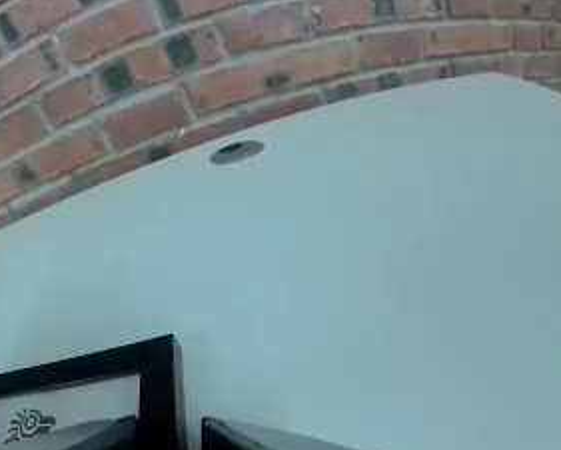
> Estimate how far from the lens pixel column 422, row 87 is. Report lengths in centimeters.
42.4
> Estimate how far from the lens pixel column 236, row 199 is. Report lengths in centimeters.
25.2
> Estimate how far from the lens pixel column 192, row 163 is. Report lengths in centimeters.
32.9
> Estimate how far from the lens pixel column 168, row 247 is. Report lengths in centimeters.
20.9
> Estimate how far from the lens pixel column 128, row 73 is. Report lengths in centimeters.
31.9
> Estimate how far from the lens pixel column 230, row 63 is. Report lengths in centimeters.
36.2
